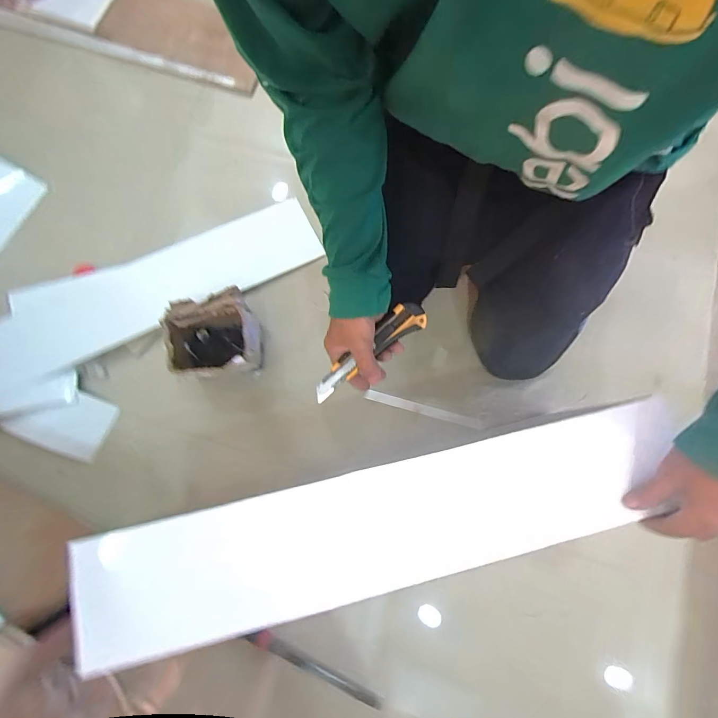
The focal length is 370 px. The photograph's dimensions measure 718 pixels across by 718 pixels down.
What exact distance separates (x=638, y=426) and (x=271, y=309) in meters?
0.585

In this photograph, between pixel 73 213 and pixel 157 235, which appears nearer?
pixel 73 213

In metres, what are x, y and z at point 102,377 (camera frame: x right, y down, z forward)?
(-0.459, 0.033, 0.659)

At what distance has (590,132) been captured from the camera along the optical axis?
0.711 feet

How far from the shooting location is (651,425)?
0.413 metres

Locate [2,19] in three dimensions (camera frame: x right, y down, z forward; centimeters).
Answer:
(-79.1, -75.2, 81.8)

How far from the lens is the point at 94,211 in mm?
1108

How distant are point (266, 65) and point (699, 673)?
1007mm

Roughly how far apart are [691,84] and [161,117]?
1871 mm

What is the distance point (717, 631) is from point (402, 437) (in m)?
0.583

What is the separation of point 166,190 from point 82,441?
1121 millimetres

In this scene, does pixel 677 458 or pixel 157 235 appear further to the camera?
pixel 157 235

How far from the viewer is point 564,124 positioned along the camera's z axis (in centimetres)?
22.3

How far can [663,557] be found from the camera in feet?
2.010

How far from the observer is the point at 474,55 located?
23.3cm

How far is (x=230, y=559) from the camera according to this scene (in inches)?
15.20

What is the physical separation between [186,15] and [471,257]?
3.192 feet

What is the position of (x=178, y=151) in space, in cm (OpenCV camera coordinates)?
(-76.7, -87.9, 156.6)

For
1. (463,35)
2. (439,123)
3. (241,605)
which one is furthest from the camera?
(241,605)

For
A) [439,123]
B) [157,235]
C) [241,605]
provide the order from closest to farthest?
1. [439,123]
2. [241,605]
3. [157,235]

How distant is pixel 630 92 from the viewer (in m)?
0.184

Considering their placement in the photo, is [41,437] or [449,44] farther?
[41,437]

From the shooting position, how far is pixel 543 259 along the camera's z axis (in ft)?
1.577
